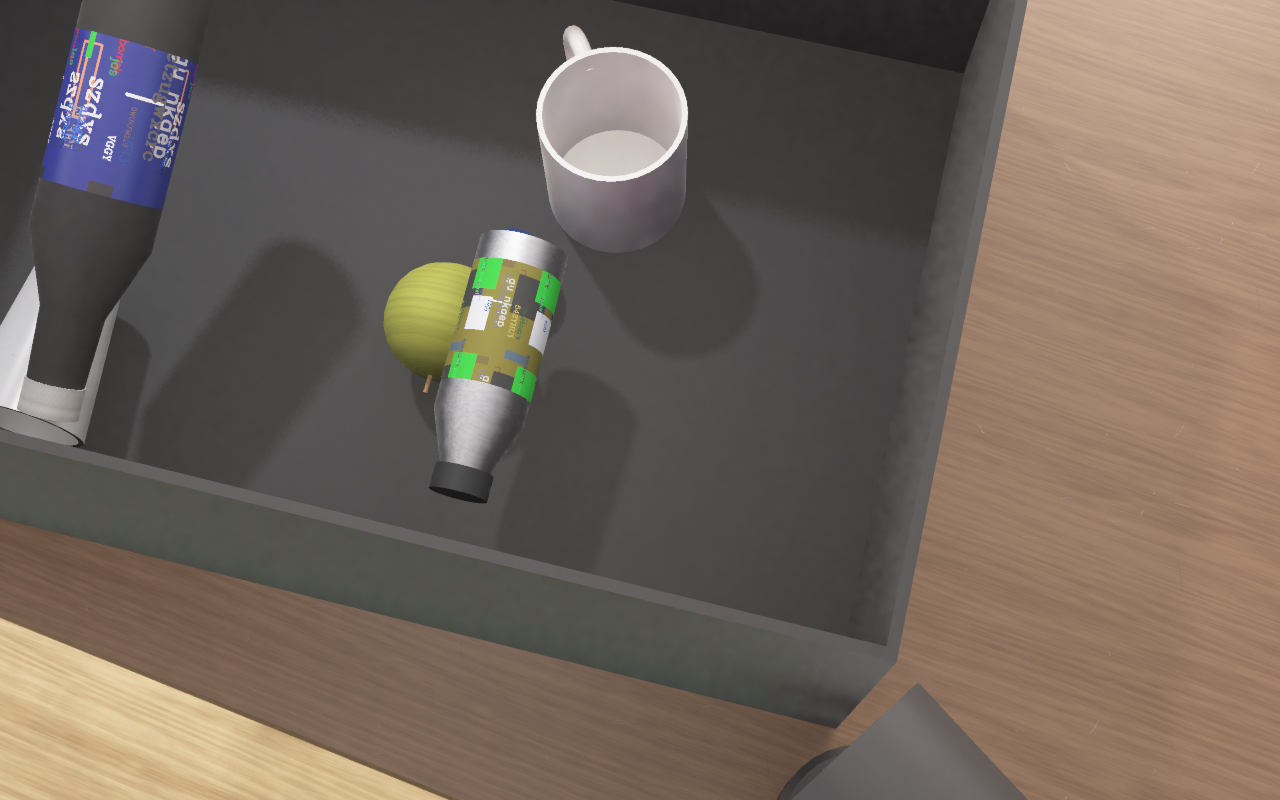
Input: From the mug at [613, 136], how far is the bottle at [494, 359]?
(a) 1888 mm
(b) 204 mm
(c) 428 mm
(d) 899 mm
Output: (b) 204 mm
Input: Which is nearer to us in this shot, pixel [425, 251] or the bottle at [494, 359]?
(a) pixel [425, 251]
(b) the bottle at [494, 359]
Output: (b) the bottle at [494, 359]
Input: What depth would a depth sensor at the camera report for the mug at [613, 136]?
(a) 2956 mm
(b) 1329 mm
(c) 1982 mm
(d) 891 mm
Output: (d) 891 mm
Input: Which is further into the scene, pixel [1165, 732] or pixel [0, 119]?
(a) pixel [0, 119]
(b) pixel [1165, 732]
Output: (a) pixel [0, 119]
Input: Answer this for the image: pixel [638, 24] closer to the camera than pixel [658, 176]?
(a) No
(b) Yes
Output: (a) No
